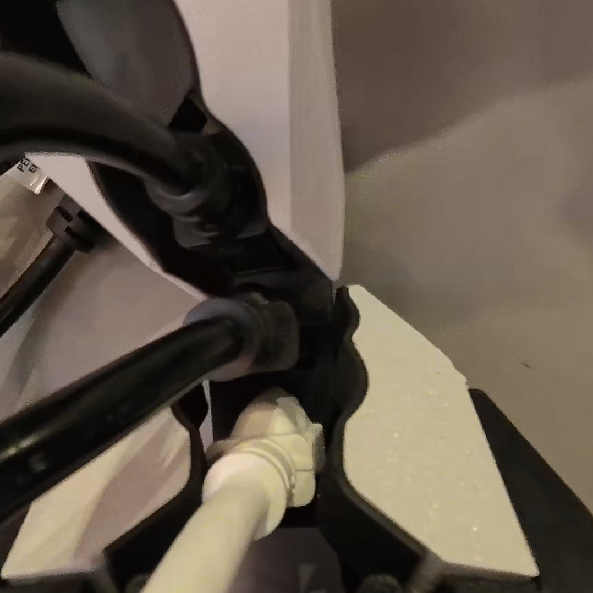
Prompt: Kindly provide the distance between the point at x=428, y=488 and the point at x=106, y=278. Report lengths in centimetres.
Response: Straight line: 13.3 cm.

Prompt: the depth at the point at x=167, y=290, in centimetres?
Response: Roughly 15.7 cm.

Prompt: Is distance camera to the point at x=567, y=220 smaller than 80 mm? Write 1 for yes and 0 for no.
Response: 0

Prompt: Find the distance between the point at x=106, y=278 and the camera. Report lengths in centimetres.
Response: That's 16.0 cm.

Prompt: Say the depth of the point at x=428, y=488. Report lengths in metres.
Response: It's 0.070 m away.

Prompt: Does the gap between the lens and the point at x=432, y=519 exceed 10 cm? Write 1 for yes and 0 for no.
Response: 0

